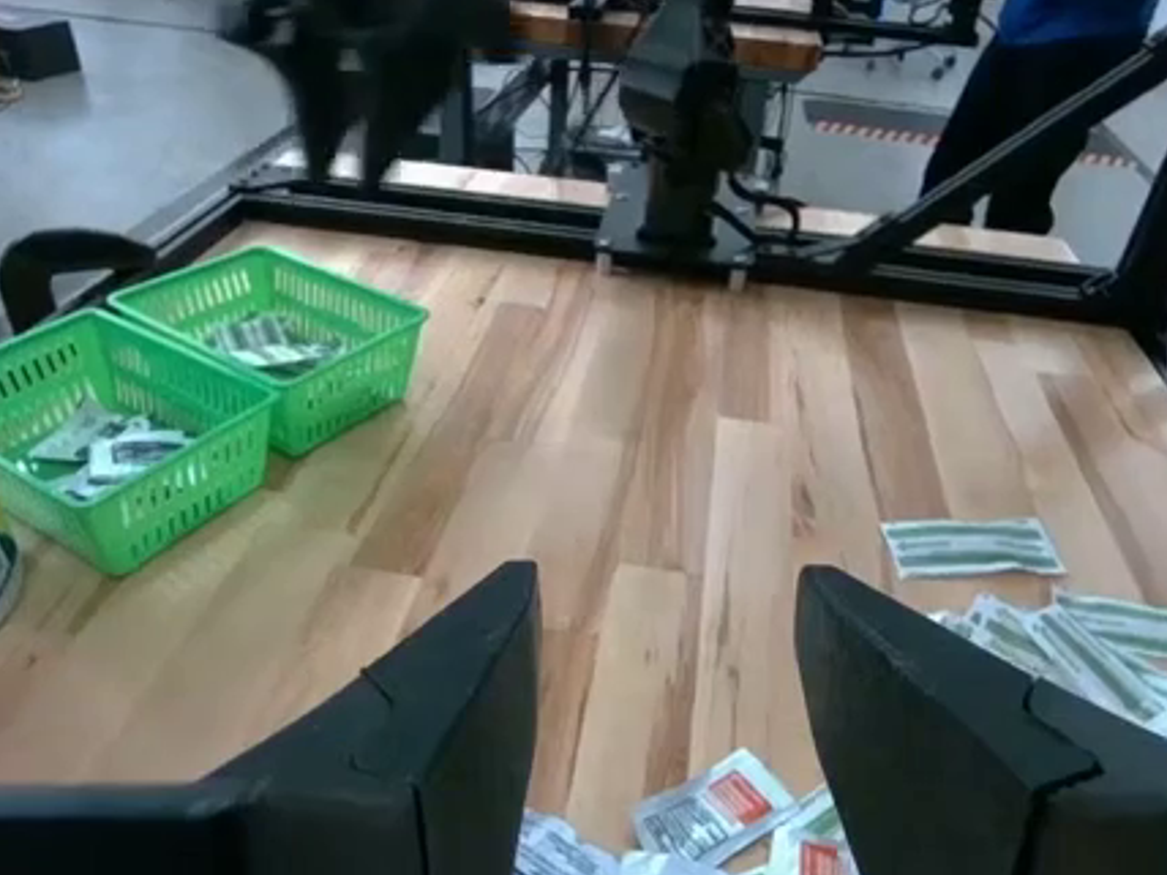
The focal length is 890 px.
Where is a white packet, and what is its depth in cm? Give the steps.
Pixel: (702, 819)
Edge pixels: (693, 777), (733, 851)
Span in pixels = sqrt((733 - 693)^2 + (851 - 777)^2) = 84 px
True span: about 3.1 cm
Distance from the camera = focal length * true span / span in pixels = 890 * 3.1 / 84 = 32.8 cm
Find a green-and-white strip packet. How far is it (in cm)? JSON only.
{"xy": [939, 549], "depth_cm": 46.5}
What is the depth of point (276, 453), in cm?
49.7
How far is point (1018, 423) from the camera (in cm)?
57.7
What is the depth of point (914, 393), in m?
0.60
